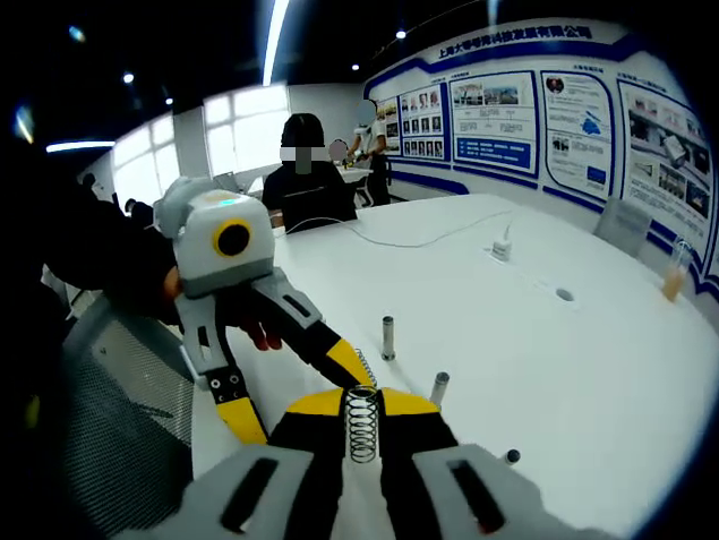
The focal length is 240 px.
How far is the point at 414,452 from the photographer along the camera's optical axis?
0.178 feet

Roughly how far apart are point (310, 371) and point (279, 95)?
4964mm

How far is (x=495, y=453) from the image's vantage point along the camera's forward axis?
0.139 metres

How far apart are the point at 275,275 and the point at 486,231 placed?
1.940 ft

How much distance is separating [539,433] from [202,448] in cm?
34.1

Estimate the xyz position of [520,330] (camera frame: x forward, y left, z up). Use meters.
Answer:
(0.268, -0.222, -0.082)

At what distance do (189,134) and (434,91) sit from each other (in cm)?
416.9

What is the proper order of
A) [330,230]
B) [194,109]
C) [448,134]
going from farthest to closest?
[194,109] → [448,134] → [330,230]

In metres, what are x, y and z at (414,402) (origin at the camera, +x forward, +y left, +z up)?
(0.085, -0.023, -0.054)

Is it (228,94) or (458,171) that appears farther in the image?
(228,94)

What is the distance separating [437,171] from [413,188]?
28.49 inches

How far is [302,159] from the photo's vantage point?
864 mm

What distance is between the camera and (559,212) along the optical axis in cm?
151.6

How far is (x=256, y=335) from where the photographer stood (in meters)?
0.199

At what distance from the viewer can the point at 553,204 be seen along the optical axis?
1.563 meters

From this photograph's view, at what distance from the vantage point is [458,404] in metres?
0.196

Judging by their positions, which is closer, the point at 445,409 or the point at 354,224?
the point at 445,409

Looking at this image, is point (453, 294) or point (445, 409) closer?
point (445, 409)

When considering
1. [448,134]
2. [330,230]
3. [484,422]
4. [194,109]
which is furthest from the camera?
[194,109]

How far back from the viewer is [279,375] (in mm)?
249

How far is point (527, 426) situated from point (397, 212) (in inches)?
28.31

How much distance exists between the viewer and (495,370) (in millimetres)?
222

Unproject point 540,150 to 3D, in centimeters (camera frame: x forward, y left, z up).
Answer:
(147.1, -161.2, 109.6)
